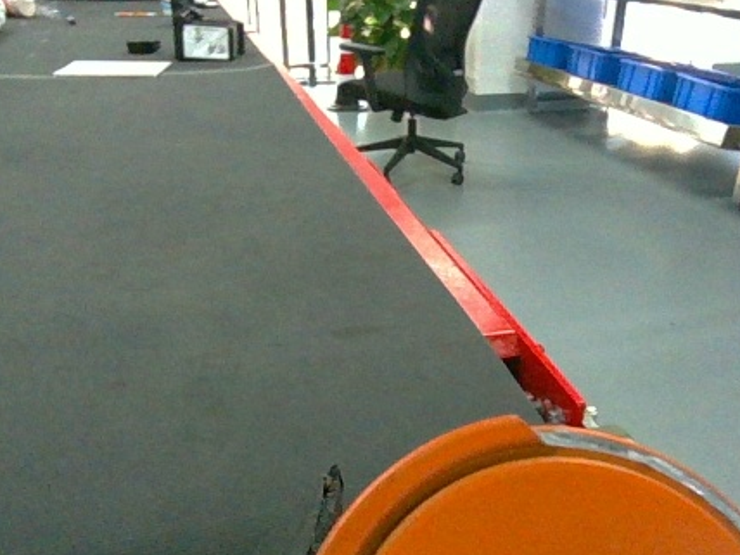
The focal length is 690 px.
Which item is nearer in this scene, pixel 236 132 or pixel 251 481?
pixel 251 481

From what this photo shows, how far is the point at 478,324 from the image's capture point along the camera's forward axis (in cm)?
59.2

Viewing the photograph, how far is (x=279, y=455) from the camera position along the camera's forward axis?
0.442 m

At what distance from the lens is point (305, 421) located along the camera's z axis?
0.473 metres

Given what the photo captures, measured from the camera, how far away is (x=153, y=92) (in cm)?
138.7

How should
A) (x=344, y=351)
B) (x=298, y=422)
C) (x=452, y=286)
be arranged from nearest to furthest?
(x=298, y=422) → (x=344, y=351) → (x=452, y=286)

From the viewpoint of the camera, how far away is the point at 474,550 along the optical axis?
2.45 inches

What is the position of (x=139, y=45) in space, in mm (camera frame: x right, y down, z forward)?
(-559, -561, 1776)

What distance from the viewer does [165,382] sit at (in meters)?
0.511

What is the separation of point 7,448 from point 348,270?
338mm

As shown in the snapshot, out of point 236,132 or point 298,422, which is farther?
point 236,132

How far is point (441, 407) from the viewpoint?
48.6cm

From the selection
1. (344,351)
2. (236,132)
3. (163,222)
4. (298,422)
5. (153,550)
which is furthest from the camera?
(236,132)

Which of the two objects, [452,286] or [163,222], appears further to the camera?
[163,222]

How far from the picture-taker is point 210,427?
465mm

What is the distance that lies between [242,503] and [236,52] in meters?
1.518

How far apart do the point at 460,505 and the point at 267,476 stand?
1.250 feet

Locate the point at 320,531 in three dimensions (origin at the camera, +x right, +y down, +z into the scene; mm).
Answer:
(-6, 30, 79)

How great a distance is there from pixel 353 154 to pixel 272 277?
0.420 meters

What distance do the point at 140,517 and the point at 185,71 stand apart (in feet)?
4.385

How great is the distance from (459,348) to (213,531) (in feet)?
0.803

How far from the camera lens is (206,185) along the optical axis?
2.984 ft

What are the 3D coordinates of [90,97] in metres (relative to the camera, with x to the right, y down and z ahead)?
(-0.509, -0.327, 1.333)
